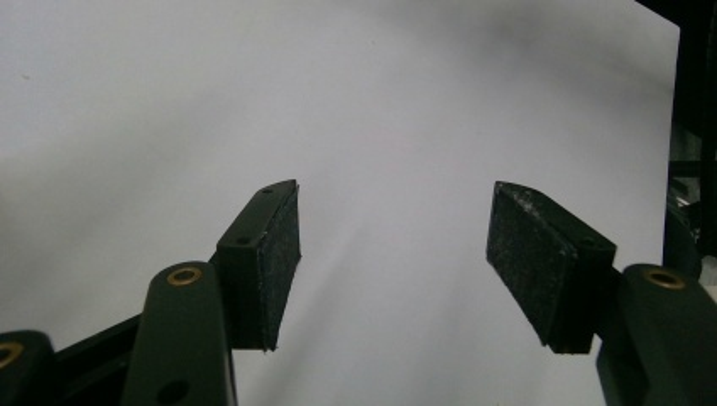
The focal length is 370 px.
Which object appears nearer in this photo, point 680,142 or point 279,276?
point 279,276

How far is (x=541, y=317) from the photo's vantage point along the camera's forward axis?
8.0 centimetres

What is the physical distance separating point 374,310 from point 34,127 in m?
0.183

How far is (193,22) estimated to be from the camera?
8.89 inches

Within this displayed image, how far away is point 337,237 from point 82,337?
4.40 inches

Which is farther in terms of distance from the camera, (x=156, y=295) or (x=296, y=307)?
(x=296, y=307)

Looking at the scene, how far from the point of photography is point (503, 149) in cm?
24.2

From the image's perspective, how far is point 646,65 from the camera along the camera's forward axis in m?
0.332

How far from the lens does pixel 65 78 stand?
7.39 inches

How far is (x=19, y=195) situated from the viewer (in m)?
0.158

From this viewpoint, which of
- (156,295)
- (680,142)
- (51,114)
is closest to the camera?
(156,295)

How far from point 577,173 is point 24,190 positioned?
31.0cm

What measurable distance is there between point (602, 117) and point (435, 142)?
0.155 meters

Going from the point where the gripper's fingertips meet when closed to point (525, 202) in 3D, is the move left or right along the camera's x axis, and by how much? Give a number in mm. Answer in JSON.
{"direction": "right", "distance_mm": 31}

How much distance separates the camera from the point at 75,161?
17.0 cm

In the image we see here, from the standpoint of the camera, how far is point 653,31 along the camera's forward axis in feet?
1.184

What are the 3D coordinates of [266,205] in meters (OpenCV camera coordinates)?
(-0.023, 0.001, 0.090)

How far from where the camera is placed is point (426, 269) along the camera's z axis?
19.0 centimetres

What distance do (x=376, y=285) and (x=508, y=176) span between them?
11.6 centimetres

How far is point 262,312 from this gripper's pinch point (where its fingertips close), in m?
0.051

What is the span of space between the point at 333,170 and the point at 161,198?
0.284ft

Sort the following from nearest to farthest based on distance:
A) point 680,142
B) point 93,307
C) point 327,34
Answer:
point 93,307, point 327,34, point 680,142

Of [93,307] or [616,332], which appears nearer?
[616,332]

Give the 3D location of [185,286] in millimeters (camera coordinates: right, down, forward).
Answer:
(-32, 15, 67)

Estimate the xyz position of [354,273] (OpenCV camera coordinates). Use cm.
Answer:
(-0.2, 3.4, 17.9)

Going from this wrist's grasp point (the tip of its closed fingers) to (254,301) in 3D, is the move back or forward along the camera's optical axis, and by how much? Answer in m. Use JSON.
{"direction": "back", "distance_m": 0.038}

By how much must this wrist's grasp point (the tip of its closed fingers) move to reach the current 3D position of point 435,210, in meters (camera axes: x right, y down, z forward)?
(0.034, 0.002, 0.096)
